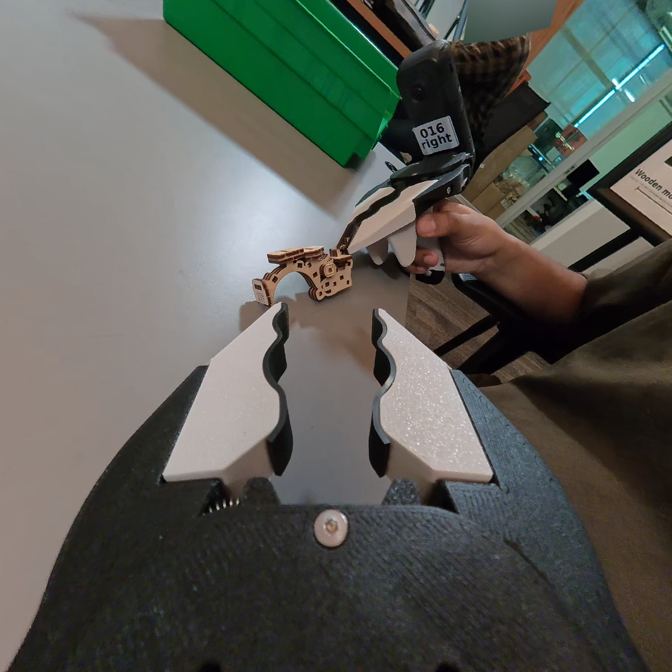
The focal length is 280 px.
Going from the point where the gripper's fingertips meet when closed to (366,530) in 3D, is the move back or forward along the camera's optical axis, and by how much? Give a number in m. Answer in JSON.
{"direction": "back", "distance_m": 0.103}

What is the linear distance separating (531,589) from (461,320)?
215.9 cm

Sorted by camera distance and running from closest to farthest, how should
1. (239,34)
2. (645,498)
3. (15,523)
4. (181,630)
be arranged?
(181,630), (15,523), (645,498), (239,34)

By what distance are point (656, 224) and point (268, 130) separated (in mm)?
672

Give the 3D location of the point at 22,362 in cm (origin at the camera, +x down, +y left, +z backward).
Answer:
(1.1, 12.8, -11.5)

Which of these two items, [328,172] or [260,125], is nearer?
[260,125]

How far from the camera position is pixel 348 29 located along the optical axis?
0.431 meters

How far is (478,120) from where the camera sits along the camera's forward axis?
1.623 meters

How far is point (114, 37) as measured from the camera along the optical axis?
0.865 ft

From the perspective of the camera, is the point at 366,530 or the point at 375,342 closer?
the point at 366,530

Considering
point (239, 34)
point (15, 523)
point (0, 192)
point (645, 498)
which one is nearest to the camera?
point (15, 523)

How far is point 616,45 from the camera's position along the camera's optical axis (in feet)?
12.195

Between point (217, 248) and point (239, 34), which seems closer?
point (217, 248)

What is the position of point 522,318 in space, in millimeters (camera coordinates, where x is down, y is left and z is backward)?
(-23, -242, -366)

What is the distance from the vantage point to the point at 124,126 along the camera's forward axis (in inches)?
8.37

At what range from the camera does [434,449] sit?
68 millimetres

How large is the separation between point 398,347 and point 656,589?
19.5 centimetres

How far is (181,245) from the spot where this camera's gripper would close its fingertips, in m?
0.116

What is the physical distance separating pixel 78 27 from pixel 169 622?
1.375 ft

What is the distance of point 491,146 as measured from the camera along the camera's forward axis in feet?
6.166

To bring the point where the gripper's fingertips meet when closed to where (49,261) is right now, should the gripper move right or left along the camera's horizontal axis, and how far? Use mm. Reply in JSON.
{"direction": "left", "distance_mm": 142}

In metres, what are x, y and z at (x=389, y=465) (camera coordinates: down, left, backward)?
(0.034, -0.014, -0.073)

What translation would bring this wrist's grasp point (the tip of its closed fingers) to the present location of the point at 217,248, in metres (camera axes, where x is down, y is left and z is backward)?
(-0.048, 0.085, -0.049)

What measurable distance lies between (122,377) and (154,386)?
1.4cm

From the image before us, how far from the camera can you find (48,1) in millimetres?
239

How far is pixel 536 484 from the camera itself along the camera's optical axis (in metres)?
0.061

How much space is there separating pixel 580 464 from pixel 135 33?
0.565m
